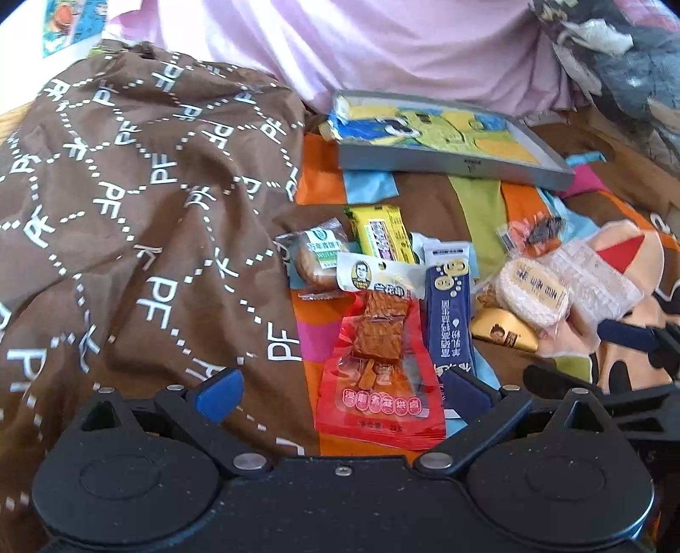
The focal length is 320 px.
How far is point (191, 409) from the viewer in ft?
0.267

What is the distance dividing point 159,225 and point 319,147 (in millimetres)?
244

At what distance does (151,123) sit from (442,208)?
1.108ft

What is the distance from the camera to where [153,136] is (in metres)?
0.250

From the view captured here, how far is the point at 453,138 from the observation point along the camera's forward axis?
446 mm

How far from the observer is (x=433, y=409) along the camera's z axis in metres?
0.188

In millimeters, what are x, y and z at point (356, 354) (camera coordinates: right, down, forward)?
(9, 41, 214)

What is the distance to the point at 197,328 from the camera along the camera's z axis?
190mm

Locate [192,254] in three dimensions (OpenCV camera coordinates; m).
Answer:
(-0.107, -0.027, 0.207)

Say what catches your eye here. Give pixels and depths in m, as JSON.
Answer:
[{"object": "red pouch", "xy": [378, 374], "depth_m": 0.207}, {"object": "small biscuit packet", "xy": [317, 260], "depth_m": 0.255}, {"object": "yellow bar", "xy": [381, 233], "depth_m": 0.291}, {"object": "navy stick pack", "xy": [449, 306], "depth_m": 0.241}, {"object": "brown patterned blanket", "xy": [128, 213], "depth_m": 0.222}]

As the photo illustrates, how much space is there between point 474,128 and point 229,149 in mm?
444

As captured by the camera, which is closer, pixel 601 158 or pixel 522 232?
pixel 522 232

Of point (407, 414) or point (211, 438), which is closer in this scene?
point (211, 438)

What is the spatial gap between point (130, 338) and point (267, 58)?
0.482m

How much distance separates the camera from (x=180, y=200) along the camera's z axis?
255mm

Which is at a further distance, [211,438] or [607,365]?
[607,365]

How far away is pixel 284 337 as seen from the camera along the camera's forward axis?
0.219m

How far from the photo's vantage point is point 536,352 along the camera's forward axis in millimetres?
221
